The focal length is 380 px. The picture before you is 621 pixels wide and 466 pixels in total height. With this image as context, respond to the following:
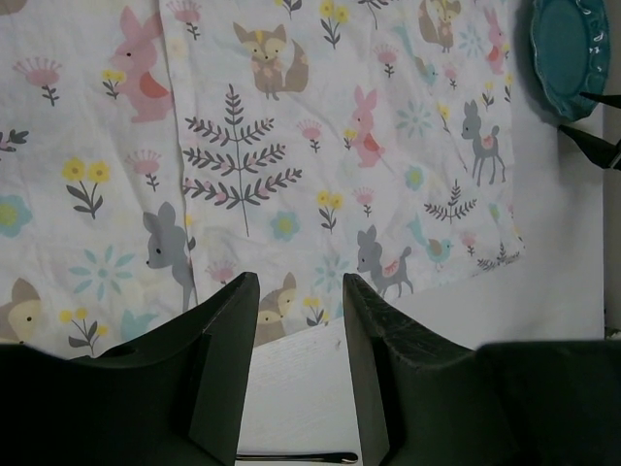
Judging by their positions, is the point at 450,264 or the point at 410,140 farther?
the point at 450,264

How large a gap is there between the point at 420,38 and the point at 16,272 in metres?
0.414

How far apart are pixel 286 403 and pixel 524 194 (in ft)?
1.362

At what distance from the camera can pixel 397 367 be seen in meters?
0.055

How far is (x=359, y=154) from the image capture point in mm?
367

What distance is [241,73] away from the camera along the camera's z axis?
0.302 m

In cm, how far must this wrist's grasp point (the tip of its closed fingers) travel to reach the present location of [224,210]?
17.2

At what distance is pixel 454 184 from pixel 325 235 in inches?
7.00

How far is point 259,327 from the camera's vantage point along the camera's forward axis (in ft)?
1.074

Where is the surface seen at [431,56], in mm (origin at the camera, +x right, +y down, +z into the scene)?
(128, -197, 409)

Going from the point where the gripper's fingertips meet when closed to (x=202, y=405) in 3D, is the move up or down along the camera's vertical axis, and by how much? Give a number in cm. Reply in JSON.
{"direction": "down", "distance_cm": 1.8}

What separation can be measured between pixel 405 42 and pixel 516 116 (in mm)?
211

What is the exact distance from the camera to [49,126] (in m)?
0.242

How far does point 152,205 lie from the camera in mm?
277

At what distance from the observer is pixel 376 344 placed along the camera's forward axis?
7.9cm

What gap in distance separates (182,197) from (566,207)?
0.570 m

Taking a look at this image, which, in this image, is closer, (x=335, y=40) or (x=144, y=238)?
(x=144, y=238)

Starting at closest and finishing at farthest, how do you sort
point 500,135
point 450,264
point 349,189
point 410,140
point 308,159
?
1. point 308,159
2. point 349,189
3. point 410,140
4. point 450,264
5. point 500,135

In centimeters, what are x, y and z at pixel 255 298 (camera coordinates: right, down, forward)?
(-2.2, 2.3, 14.6)

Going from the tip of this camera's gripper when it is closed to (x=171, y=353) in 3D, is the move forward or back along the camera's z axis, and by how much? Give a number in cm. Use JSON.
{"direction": "back", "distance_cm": 7.8}

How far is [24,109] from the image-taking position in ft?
0.770

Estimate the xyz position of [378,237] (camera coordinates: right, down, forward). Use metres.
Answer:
(0.067, -0.001, 0.387)

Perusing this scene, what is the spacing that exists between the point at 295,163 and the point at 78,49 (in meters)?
0.174

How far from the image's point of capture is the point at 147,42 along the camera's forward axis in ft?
0.876

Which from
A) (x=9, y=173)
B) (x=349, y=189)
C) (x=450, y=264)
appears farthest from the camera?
(x=450, y=264)

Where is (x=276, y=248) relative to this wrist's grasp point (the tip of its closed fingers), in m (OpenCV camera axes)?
(-0.026, -0.008, 0.180)

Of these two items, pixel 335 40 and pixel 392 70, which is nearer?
pixel 335 40
